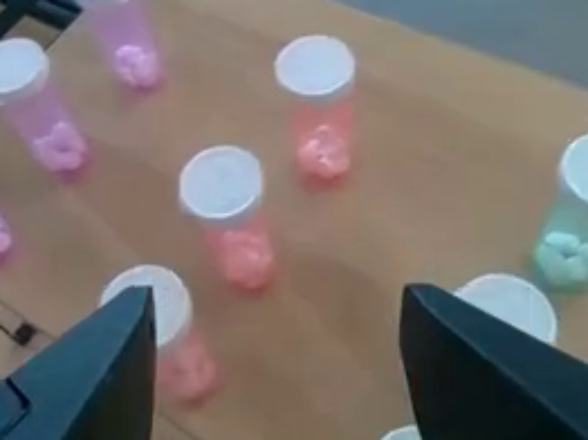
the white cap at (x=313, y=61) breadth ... 2.6 cm
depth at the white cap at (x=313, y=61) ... 24.6 cm
